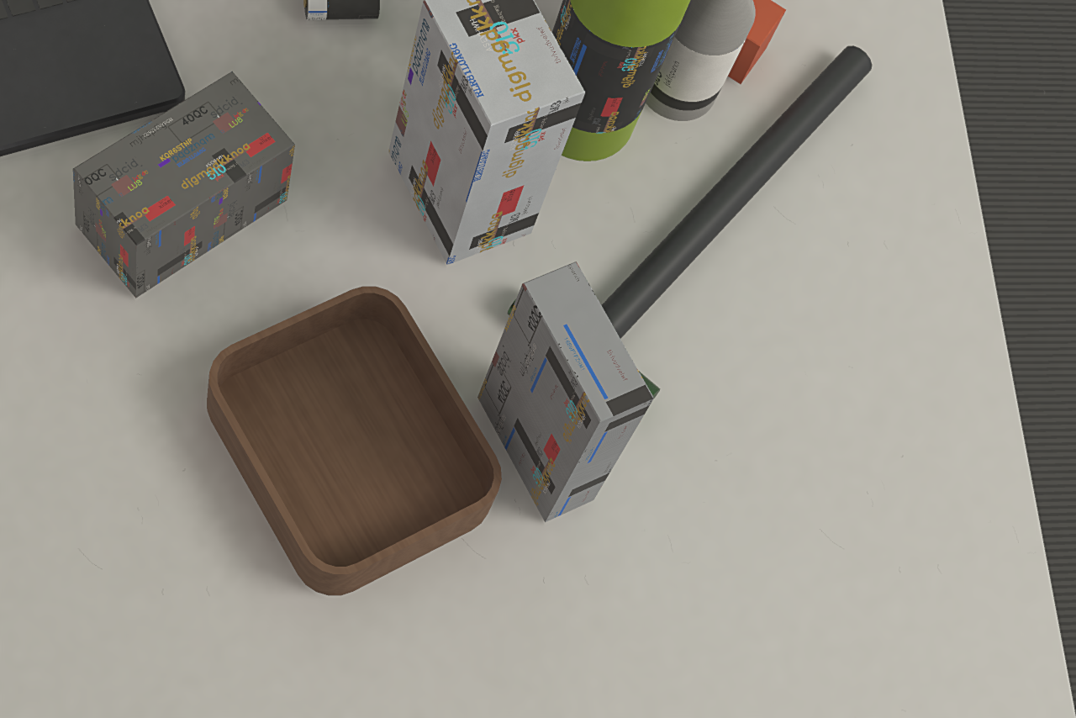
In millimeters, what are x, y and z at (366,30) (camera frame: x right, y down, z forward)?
(-120, -230, 1482)

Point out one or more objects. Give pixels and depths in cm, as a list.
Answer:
- box [182,183]: 132.2 cm

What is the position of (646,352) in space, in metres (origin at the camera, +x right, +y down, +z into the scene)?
(0.073, -0.004, 1.420)

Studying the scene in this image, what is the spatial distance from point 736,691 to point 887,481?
0.184 metres

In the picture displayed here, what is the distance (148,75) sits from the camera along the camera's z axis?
1.424 meters

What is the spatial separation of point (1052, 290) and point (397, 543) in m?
1.419

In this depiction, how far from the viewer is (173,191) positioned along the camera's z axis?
1.319 m

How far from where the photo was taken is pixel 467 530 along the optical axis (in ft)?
4.405

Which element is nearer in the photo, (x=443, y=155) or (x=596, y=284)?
(x=443, y=155)

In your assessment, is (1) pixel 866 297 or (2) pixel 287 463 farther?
(1) pixel 866 297

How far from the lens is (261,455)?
4.396 ft

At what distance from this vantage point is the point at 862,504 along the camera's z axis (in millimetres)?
1403

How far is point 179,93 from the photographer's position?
55.99 inches

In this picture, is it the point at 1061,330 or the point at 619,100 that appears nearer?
the point at 619,100

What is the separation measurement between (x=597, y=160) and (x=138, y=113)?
1.032 feet

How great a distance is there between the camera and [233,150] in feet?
4.388

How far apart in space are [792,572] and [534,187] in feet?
0.985

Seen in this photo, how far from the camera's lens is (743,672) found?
52.84 inches
